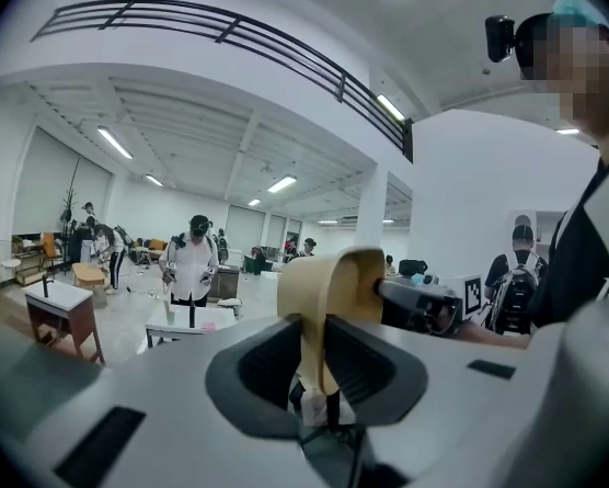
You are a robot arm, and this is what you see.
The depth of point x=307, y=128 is 4.6 feet.
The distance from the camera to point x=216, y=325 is 3.8 feet.
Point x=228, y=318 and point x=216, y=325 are 0.5 feet apart.
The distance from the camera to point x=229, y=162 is 9.8 feet.
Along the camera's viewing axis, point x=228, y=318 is 4.3 feet out.
